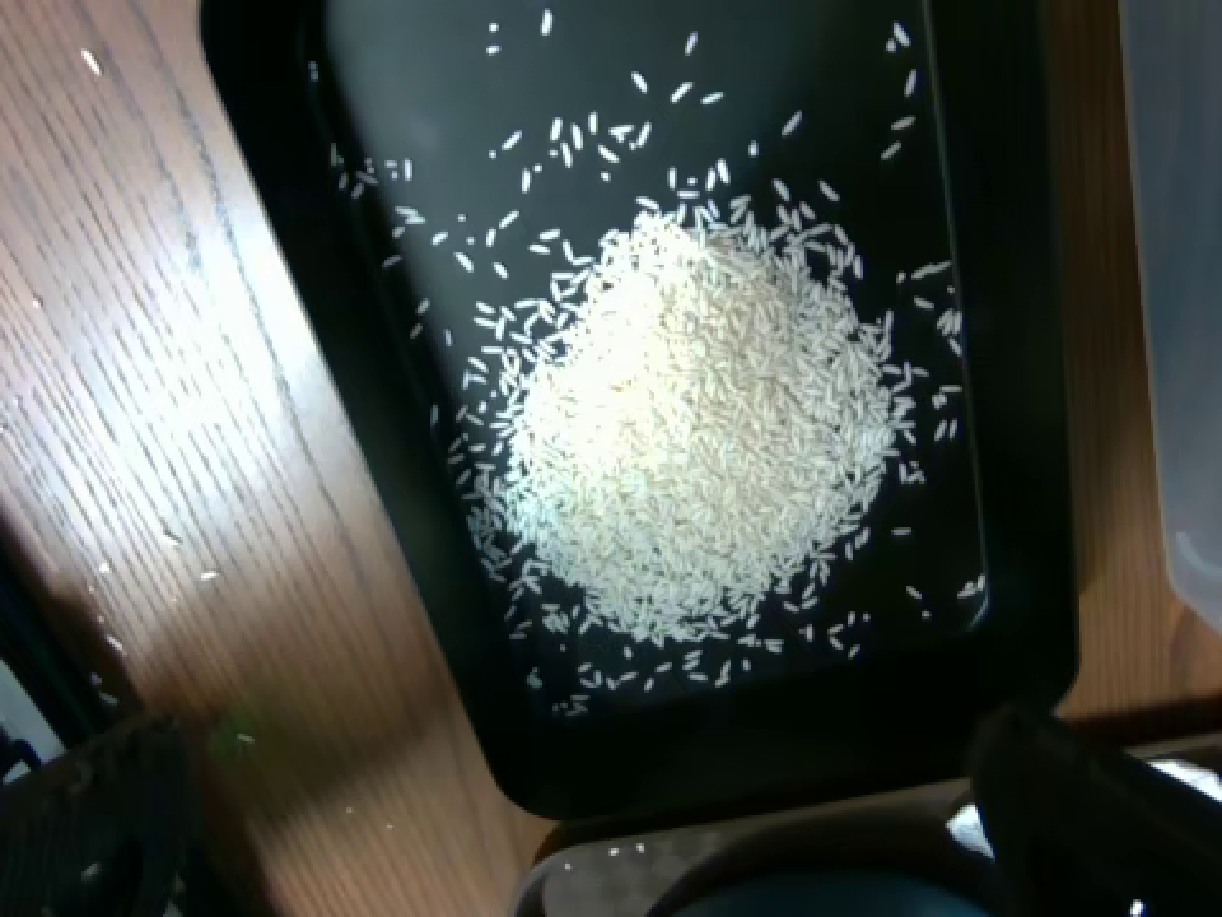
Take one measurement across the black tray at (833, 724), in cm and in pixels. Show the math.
True size ≈ 21.3 cm
Edge pixels: (349, 412), (1061, 374)
Apparent size = √((1061 - 349)² + (412 - 374)²) = 713 px
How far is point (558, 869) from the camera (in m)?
0.340
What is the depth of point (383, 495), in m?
0.255
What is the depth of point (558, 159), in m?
0.232
